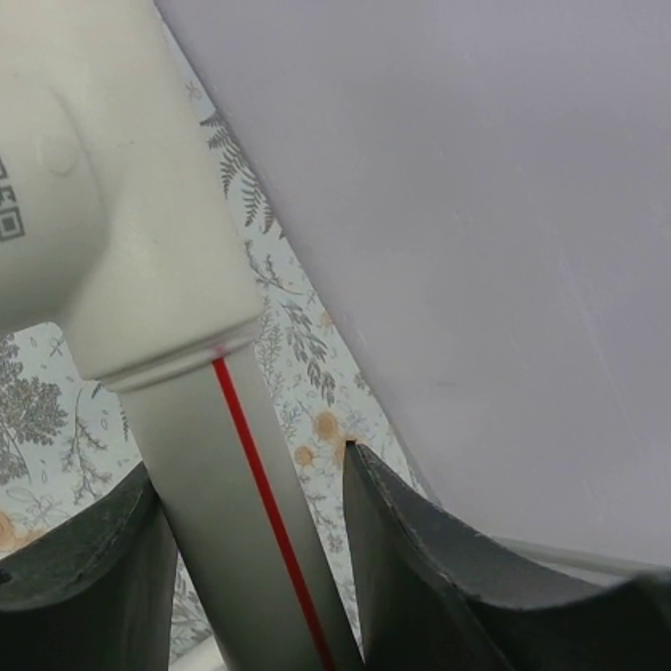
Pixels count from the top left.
Distance, please: fingertips to the QR-marked fitting at 4,208. [mm] A rough figure will do.
87
Which way is the red-striped pipe at 244,529 from the fingertips, left or right, and how far? [mm] A rough figure will do. Count left as positive.
+3
